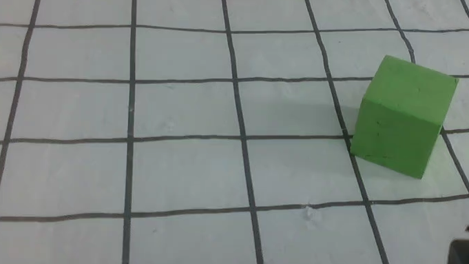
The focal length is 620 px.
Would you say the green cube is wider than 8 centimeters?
nope

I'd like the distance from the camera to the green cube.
roughly 26.4 centimeters

